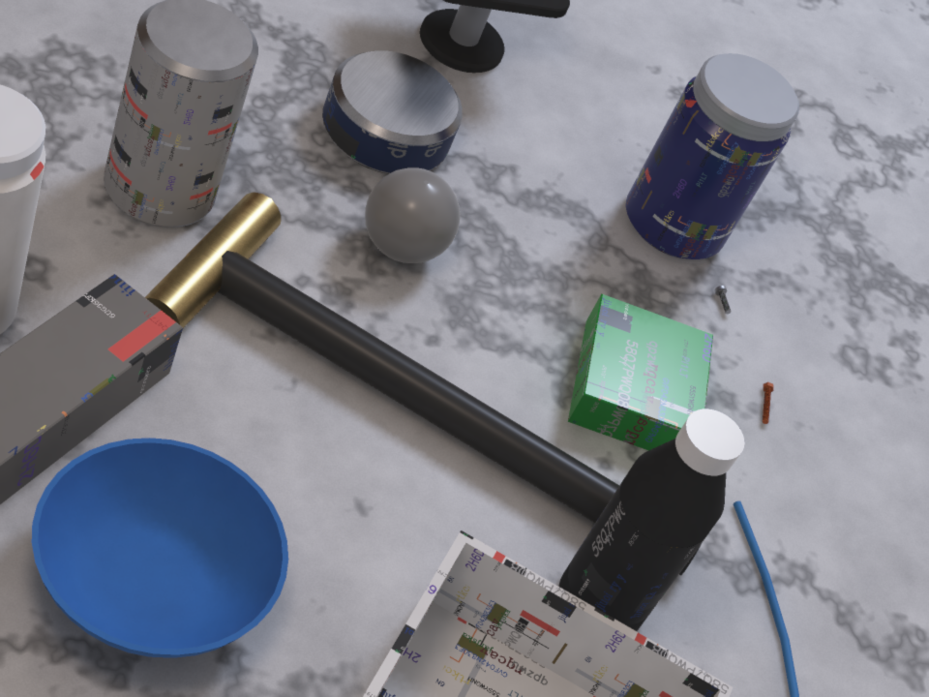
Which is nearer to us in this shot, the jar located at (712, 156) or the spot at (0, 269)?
The spot at (0, 269).
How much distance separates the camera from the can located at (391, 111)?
1087 mm.
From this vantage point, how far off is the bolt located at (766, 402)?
1070 mm.
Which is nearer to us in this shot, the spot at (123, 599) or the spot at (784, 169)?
The spot at (123, 599).
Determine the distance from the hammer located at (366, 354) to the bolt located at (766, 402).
262 mm.
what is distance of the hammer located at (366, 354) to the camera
968 mm.
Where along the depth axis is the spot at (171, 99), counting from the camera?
937 mm.
